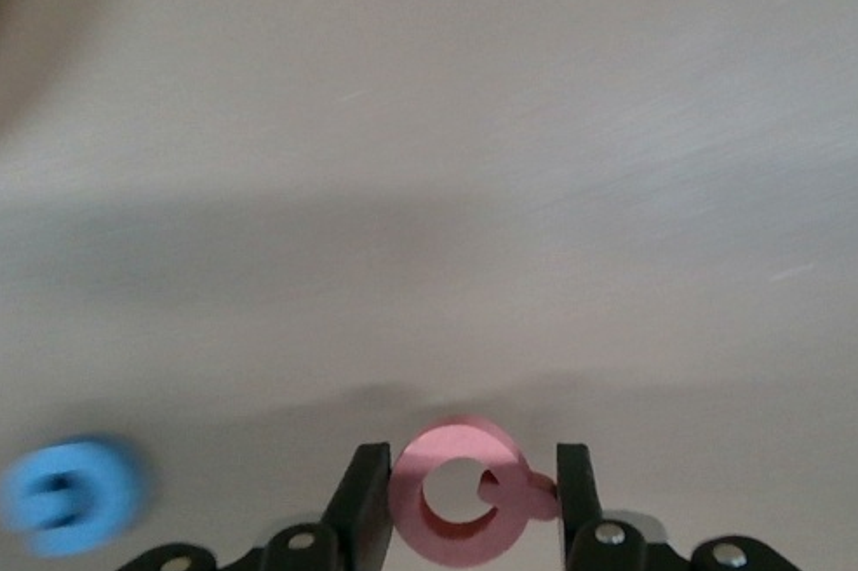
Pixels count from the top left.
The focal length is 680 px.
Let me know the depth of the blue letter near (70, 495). The depth is 0.191 m.
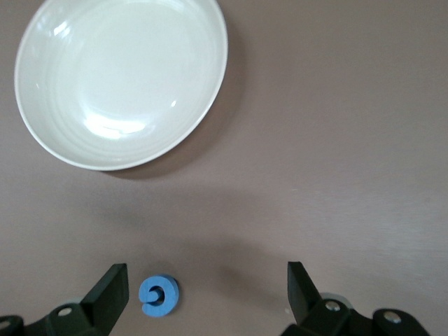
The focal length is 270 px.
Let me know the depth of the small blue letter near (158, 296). The depth is 0.223 m.
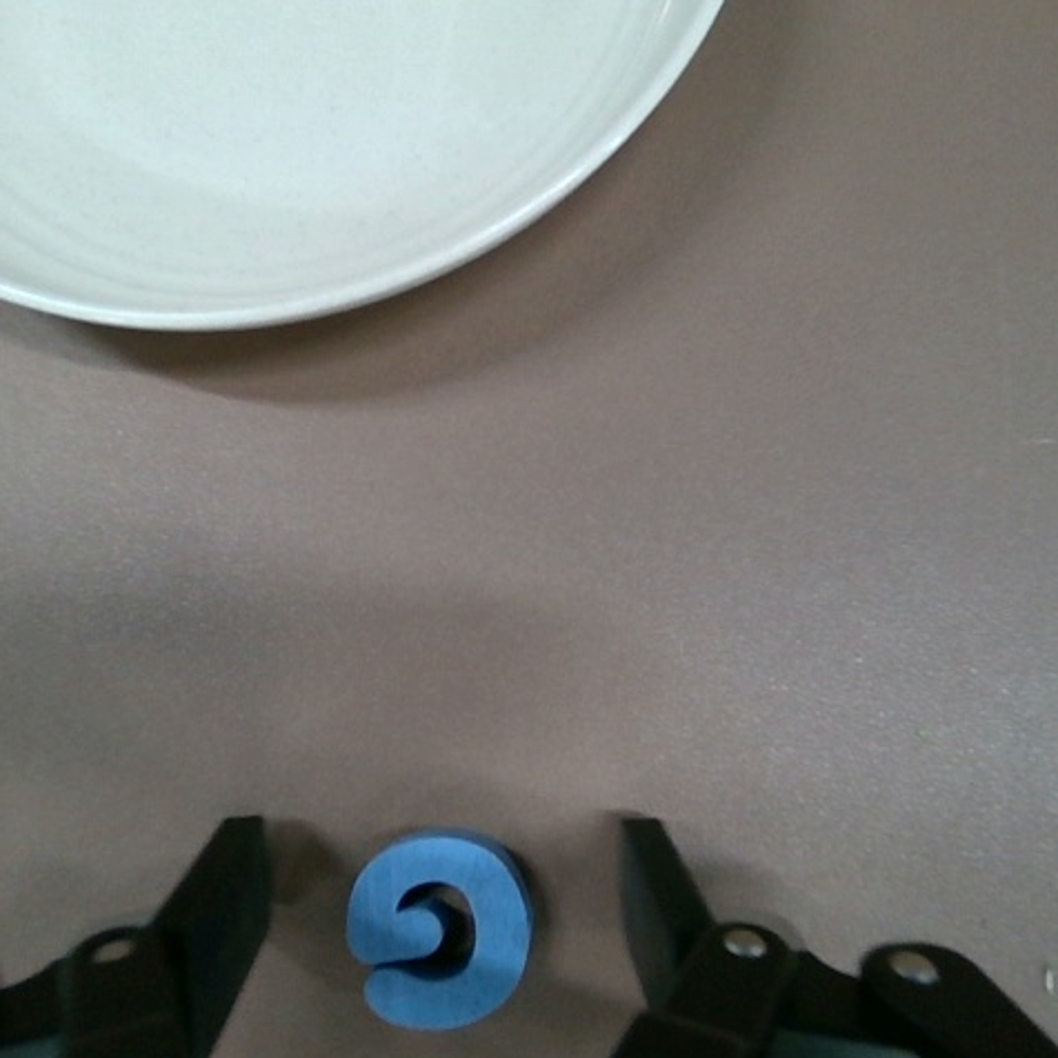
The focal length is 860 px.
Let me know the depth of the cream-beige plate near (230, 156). The depth is 0.180 m.
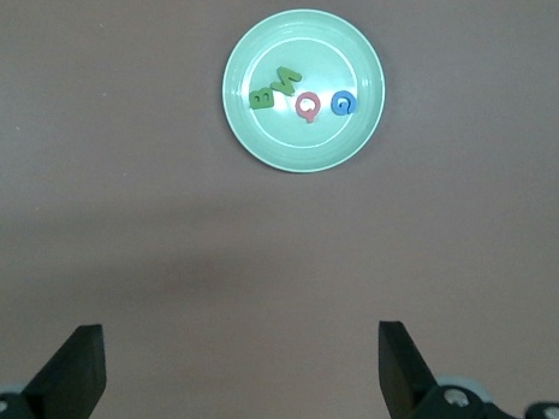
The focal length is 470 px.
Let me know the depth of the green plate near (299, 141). The depth is 0.589 m.
